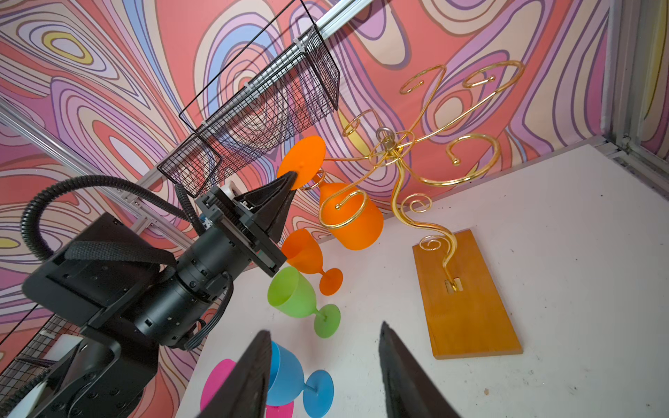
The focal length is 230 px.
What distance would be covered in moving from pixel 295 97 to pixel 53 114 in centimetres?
68.0

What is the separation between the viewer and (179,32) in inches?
19.18

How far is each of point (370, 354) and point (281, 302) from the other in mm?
202

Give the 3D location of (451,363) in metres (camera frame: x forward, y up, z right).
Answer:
(0.378, -0.234, 0.211)

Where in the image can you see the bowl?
[356,224]

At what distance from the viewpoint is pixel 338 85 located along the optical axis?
1.478 ft

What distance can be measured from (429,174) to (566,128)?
0.895 ft

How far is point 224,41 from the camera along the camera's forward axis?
48.7cm

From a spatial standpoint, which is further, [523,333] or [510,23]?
[510,23]

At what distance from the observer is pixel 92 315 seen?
18.6 cm

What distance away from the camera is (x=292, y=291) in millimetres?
524

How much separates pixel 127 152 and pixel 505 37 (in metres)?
0.951

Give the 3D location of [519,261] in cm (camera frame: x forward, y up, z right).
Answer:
(41.1, -8.7, 35.0)

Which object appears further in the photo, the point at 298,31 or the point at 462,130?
the point at 462,130

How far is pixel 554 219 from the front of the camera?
1.380ft

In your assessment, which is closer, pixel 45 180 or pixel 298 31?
pixel 298 31

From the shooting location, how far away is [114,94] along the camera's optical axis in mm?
588

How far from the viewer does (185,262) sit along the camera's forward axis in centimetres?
22.2
